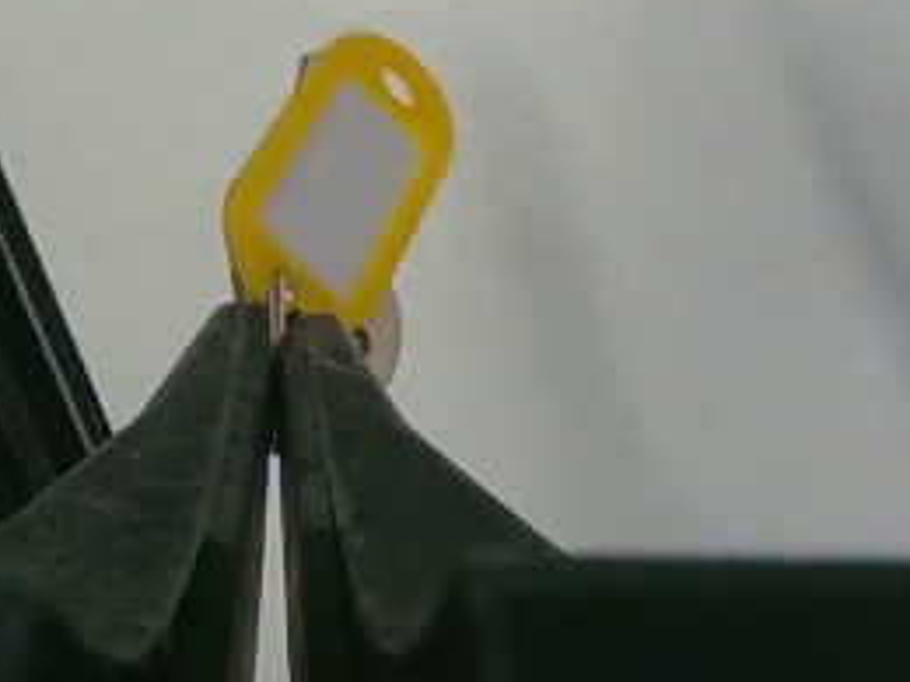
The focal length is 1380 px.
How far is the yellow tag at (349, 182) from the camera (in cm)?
17.3
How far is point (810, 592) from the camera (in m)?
0.033
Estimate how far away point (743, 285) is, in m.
0.292
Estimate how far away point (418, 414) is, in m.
0.328
